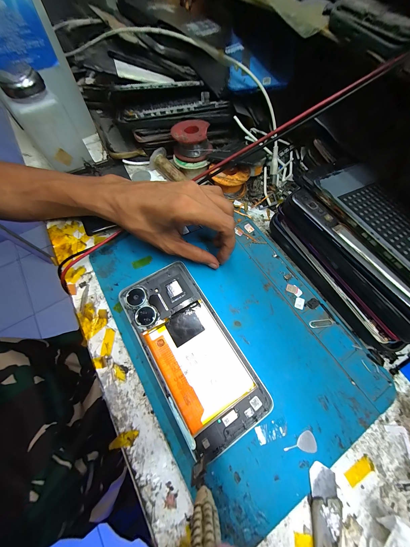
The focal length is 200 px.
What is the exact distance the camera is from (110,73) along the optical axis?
10.22 inches

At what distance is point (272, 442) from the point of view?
0.163m

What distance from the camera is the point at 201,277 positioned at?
0.222 metres

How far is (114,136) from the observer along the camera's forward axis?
0.298 m

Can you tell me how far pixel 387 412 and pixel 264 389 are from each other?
112 mm

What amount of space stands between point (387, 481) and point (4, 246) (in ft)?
6.026

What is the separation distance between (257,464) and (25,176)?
36.2 centimetres

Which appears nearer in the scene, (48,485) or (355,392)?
(355,392)

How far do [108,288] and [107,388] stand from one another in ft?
0.316

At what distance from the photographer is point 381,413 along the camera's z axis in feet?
0.570

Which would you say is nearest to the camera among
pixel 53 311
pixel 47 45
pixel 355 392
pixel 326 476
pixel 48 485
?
pixel 326 476

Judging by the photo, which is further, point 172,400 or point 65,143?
point 65,143

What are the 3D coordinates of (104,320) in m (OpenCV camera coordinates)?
(-0.104, 0.048, 0.202)

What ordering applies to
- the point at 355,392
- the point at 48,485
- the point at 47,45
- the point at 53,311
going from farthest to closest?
the point at 53,311 > the point at 47,45 > the point at 48,485 > the point at 355,392

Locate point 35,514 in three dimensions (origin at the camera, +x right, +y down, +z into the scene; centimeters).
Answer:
(-17.5, 24.8, 20.2)

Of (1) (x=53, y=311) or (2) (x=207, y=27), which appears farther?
(1) (x=53, y=311)

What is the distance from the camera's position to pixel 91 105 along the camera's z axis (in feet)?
1.081

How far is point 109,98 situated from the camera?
267mm

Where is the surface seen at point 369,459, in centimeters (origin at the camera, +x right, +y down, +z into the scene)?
(13.6, 15.3, 16.1)

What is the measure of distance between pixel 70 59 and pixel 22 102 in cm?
19.3

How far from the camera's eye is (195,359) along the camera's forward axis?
181 mm

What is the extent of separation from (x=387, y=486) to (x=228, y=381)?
0.145m

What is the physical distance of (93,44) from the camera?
10.59 inches
